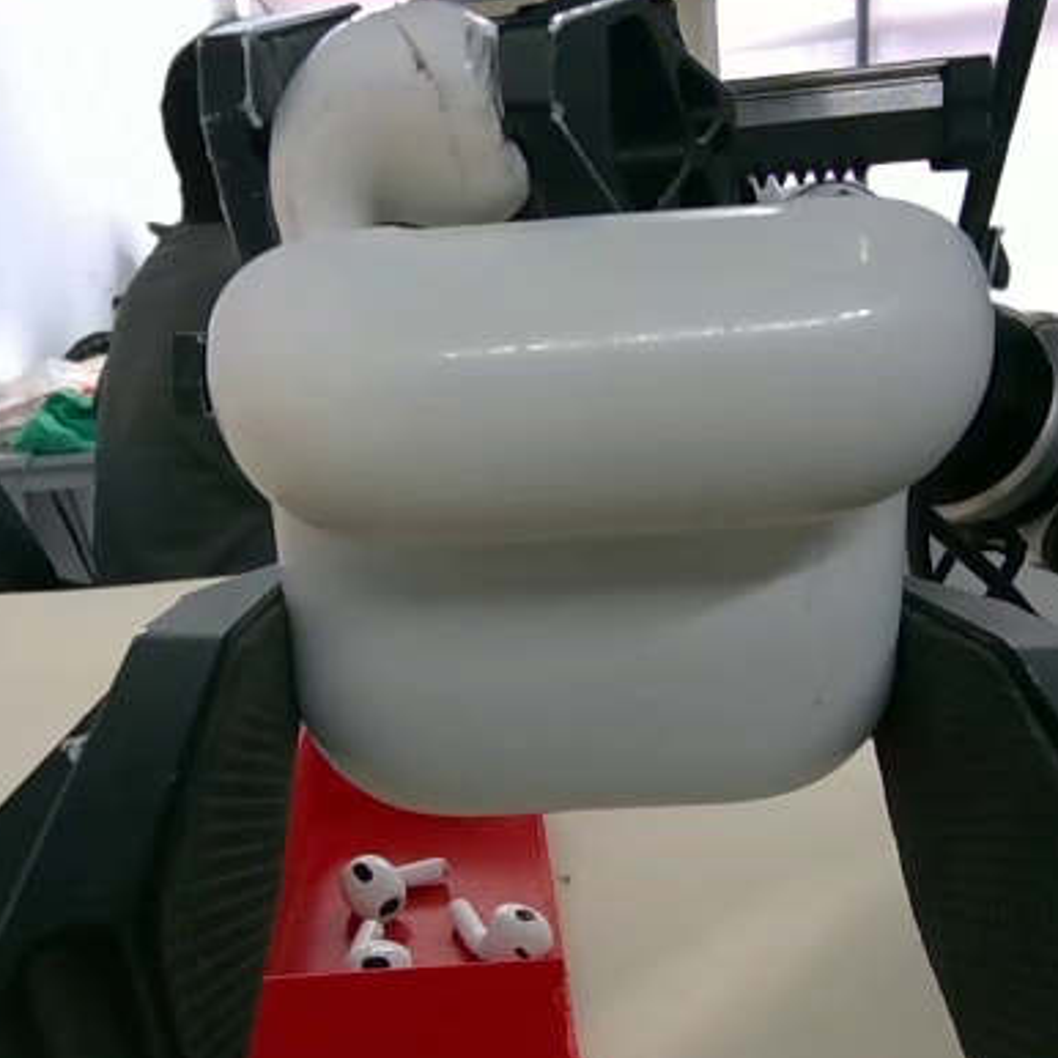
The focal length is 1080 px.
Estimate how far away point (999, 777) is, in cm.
7.1
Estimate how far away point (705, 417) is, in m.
0.071
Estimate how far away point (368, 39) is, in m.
0.081
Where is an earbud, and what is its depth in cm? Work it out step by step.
Location: (519, 933)
Edges: (456, 930), (552, 930)
Apparent size = 552 − 456 = 96 px
Real size ≈ 2.6 cm
Depth = focal length × real size ÷ apparent size = 1080 × 2.6 ÷ 96 = 29.2 cm
